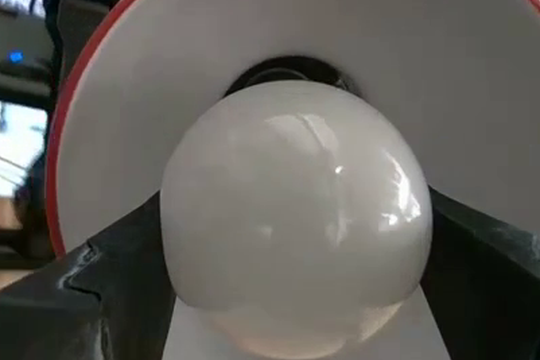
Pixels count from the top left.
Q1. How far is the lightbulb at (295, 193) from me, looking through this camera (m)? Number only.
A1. 0.078

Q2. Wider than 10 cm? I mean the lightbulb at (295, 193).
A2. No

